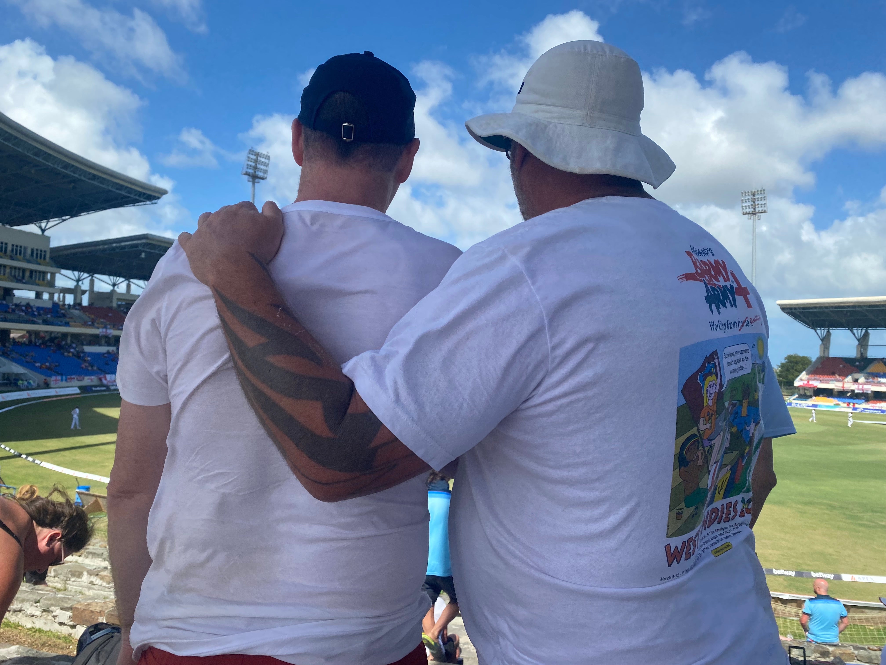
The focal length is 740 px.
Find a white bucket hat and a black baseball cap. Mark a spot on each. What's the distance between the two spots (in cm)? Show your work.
White bucket hat: at (579, 115), depth ~ 113.4 cm
Black baseball cap: at (370, 94), depth ~ 117.6 cm
Gap in the image plane ~ 32.6 cm
Depth gap = 117.6 - 113.4 = 4.2 cm
Total distance = sqrt(gap in the image plane**2 + depth gap**2) = sqrt(32.6**2 + 4.2**2) = 32.9 cm
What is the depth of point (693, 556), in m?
1.05
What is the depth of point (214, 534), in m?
1.08
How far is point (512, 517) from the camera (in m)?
1.05
